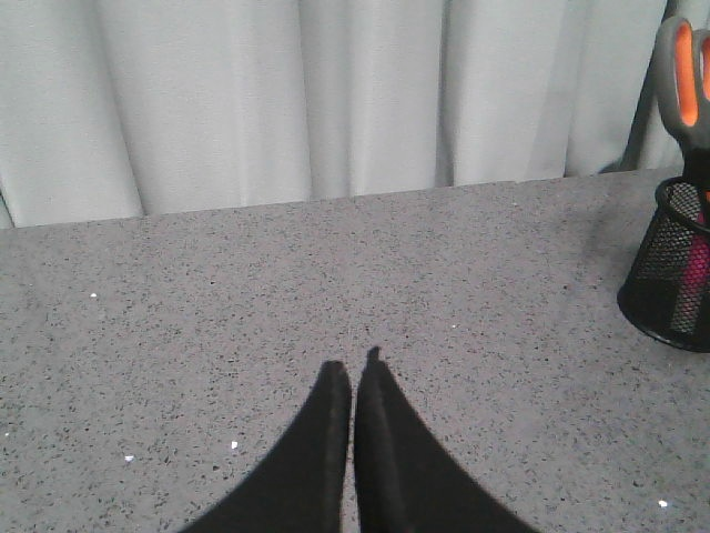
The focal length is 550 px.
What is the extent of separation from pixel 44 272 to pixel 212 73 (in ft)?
0.682

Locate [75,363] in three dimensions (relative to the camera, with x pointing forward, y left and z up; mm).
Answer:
(360, 182, -78)

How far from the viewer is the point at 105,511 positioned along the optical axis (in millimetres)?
281

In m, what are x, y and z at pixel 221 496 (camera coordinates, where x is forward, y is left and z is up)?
(0.289, 0.070, -0.132)

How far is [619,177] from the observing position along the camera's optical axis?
1.984 feet

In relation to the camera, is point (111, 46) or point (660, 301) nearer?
point (660, 301)

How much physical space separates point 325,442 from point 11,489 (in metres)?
0.291

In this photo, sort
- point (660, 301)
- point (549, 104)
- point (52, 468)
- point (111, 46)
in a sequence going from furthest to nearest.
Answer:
point (549, 104) → point (111, 46) → point (660, 301) → point (52, 468)

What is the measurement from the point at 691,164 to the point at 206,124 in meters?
0.376

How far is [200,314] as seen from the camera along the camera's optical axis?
0.401 metres

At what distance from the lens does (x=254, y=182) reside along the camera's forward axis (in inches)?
19.98

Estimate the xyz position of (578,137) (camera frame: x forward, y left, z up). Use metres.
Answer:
(0.622, -0.252, 0.121)

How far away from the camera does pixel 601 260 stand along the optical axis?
0.476 meters

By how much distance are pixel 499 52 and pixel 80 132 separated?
1.214ft

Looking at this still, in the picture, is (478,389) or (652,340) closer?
(478,389)

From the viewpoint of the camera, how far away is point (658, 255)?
0.381 meters

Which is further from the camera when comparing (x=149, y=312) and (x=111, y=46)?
(x=111, y=46)

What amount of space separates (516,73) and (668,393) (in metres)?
0.305

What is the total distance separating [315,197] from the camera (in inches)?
21.98

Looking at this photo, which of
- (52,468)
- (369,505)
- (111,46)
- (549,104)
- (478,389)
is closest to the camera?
(369,505)

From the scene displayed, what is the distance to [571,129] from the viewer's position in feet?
2.005

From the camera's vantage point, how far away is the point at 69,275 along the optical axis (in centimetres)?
43.2

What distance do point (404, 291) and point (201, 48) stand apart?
257mm
